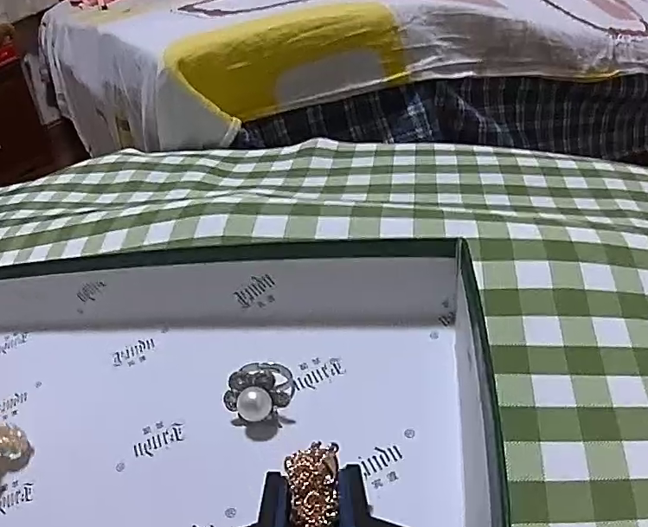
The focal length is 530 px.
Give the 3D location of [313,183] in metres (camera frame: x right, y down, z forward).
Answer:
(-0.007, -0.053, 0.349)

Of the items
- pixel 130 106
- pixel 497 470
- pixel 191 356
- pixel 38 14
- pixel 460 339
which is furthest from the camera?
pixel 38 14

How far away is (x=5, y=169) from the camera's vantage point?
1.839m

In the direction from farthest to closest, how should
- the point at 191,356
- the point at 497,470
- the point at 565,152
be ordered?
the point at 565,152, the point at 191,356, the point at 497,470

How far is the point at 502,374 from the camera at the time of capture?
0.569ft

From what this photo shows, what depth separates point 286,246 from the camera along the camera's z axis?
18.9cm

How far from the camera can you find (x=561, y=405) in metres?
0.159

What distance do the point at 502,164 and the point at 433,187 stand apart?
60 millimetres

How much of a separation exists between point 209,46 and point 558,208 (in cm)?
29.6

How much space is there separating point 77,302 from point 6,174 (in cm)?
204.3

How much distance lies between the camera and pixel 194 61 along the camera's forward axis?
1.322ft

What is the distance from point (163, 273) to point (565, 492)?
0.162 metres

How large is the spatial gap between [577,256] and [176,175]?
270 mm

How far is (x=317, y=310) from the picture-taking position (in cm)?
19.9

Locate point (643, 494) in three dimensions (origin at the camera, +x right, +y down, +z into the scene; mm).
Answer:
(97, 64, 127)

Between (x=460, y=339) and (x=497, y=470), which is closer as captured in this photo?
(x=497, y=470)

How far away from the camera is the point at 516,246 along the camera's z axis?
221 millimetres

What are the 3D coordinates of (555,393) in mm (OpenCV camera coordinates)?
(79, 41, 164)

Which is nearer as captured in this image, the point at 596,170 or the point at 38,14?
the point at 596,170

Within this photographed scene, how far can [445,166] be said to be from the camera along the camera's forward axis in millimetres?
352

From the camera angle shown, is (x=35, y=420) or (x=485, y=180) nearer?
(x=35, y=420)

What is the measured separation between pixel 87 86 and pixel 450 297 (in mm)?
799

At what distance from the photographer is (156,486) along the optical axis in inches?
5.87
